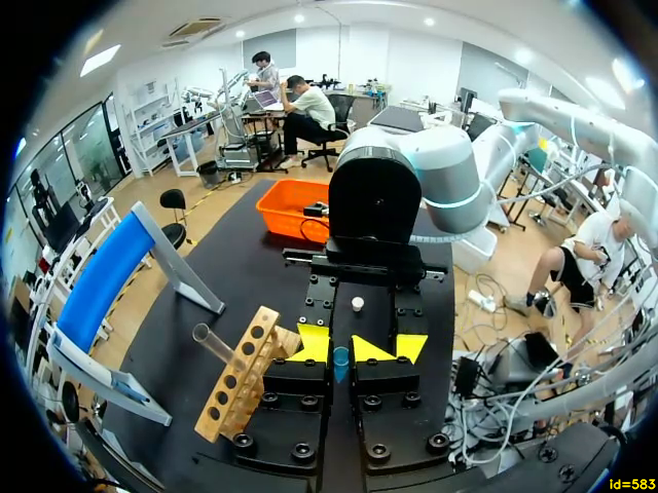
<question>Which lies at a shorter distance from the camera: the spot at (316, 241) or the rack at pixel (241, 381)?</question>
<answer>the rack at pixel (241, 381)</answer>
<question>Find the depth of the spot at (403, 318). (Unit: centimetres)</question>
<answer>~14.7 cm</answer>
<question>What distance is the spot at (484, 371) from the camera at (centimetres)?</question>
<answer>~82.9 cm</answer>
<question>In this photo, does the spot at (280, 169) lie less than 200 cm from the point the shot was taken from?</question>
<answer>no</answer>
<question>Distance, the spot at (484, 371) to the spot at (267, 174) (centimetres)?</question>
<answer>~271.5 cm</answer>
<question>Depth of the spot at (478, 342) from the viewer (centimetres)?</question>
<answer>~109.5 cm</answer>
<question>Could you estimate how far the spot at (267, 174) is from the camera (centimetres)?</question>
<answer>~235.6 cm</answer>
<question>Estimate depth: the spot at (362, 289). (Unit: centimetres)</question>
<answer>~46.5 cm</answer>
